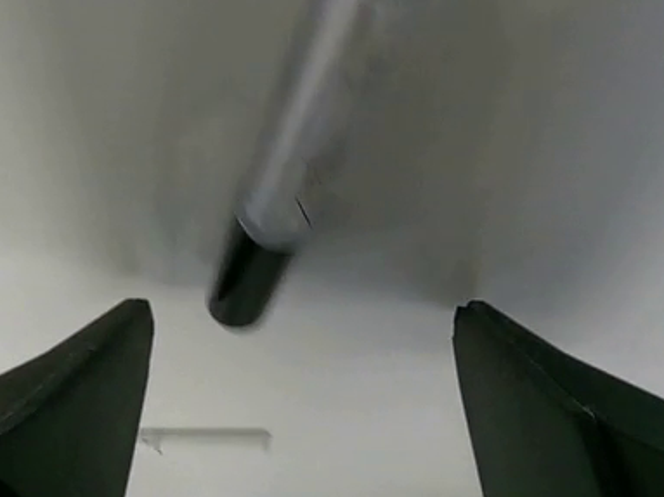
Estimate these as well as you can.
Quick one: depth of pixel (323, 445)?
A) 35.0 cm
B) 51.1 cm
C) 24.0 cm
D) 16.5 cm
C
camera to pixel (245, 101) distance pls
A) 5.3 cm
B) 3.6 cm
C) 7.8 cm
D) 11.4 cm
D
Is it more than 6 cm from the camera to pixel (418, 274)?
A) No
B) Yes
B
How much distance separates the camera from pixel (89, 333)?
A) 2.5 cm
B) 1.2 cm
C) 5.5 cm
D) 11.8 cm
D
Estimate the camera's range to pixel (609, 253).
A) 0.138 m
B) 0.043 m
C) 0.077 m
A
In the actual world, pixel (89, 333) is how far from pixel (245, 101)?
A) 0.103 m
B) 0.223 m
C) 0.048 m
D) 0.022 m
C
